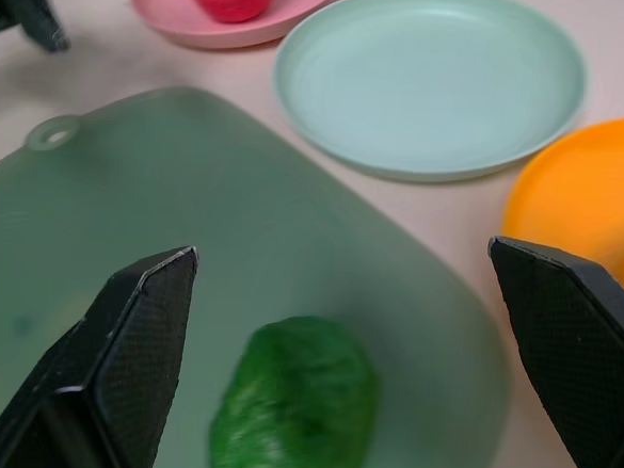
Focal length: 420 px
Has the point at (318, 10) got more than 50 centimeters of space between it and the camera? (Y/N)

N

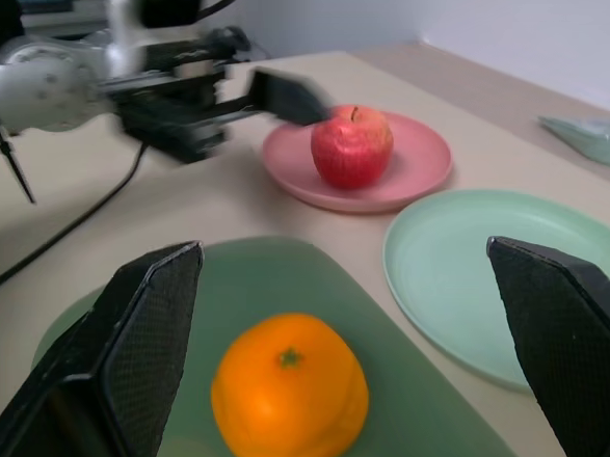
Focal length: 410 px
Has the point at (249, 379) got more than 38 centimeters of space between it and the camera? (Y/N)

N

